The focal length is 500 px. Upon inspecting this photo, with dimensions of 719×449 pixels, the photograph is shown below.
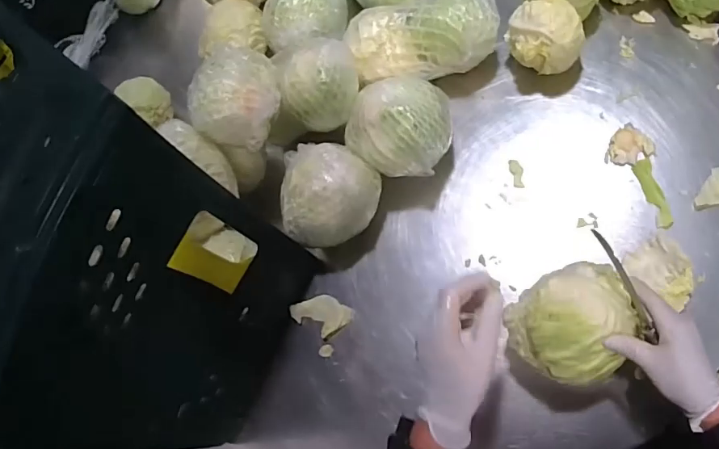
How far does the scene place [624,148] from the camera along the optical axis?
548 mm

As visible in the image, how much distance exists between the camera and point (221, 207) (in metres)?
0.52

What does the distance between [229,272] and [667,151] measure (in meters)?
0.54

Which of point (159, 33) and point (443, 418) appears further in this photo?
point (159, 33)

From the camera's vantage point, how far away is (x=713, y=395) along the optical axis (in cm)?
32.7

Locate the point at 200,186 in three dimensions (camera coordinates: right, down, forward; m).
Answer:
(-0.175, -0.037, 0.521)

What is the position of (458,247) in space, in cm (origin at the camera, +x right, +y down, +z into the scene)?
(12.1, 2.9, 60.3)

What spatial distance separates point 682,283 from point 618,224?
0.356 feet

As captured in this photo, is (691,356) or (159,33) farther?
(159,33)

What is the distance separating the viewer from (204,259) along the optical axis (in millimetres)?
459

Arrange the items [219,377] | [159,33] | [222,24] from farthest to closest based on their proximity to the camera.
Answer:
[159,33] → [222,24] → [219,377]

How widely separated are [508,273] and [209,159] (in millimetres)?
375

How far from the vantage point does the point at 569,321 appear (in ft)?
1.34

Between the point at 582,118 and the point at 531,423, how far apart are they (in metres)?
0.39

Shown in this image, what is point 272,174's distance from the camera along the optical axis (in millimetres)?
702

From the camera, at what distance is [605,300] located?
41.1cm

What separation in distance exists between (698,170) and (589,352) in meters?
0.31

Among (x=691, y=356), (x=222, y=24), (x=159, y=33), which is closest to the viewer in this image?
(x=691, y=356)

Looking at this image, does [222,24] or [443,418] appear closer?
[443,418]

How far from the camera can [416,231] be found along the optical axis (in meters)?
0.63

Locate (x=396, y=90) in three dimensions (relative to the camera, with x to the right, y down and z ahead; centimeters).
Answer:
(3.9, -15.0, 54.8)

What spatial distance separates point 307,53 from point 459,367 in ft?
1.28

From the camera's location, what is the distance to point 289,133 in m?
0.70
